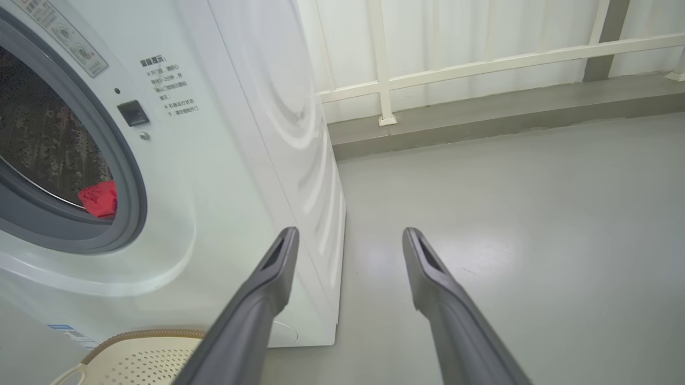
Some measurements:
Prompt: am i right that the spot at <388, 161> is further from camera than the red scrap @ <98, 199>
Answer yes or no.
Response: yes

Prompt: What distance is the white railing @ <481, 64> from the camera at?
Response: 41.8 in

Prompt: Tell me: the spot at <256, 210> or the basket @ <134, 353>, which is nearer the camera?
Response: the spot at <256, 210>

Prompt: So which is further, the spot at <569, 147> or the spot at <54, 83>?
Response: the spot at <569, 147>

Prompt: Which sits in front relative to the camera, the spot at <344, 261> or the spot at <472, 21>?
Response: the spot at <344, 261>

